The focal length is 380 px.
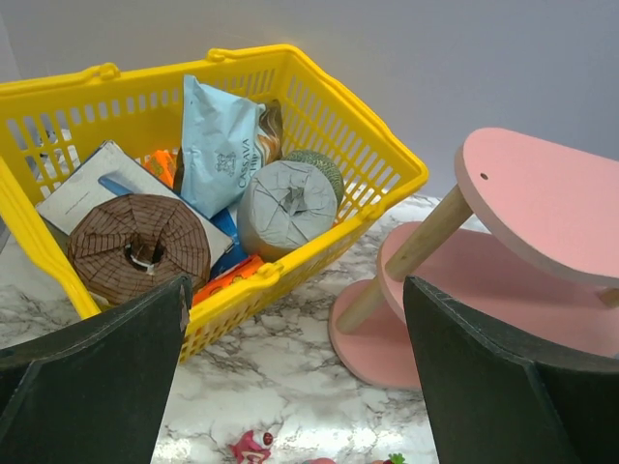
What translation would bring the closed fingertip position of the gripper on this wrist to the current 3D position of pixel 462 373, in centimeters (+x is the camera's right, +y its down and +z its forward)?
(4.3, 1.5, -5.8)

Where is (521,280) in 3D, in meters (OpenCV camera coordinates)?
(0.294, 0.062, 0.527)

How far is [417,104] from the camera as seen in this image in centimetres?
71.1

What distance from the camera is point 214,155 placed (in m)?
0.47

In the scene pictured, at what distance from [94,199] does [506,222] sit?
0.43 metres

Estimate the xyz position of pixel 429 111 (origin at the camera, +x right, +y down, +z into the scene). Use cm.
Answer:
(22.6, -24.0, 72.5)

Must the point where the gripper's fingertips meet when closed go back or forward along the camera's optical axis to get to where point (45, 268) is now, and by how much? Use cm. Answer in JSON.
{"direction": "forward", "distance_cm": 14.1}

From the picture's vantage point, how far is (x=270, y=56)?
57.8 centimetres

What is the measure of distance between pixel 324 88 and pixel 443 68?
23.4cm

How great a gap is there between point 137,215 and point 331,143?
1.170 feet

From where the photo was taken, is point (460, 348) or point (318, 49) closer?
point (460, 348)

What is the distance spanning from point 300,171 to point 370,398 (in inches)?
14.05

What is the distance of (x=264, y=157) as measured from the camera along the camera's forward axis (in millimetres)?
531

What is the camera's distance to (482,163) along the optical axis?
0.35 m

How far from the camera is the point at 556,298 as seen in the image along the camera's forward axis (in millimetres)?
529

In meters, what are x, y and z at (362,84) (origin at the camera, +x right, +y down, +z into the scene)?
(0.089, -0.270, 0.669)

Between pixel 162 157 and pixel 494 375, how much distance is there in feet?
1.78

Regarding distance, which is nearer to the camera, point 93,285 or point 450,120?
point 93,285

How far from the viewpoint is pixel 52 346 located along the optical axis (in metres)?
0.08

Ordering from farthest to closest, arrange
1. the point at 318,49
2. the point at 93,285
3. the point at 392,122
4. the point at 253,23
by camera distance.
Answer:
the point at 392,122 → the point at 318,49 → the point at 253,23 → the point at 93,285

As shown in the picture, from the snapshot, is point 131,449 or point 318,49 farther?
point 318,49

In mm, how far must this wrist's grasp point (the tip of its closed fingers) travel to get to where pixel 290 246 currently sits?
266

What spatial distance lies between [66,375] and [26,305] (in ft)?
1.73

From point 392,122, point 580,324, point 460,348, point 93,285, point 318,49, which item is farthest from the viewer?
point 392,122

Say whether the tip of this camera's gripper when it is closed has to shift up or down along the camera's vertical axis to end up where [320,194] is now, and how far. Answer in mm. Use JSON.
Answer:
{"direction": "up", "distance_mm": 67}

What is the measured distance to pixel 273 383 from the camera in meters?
0.53

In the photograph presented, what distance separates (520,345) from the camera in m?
0.08
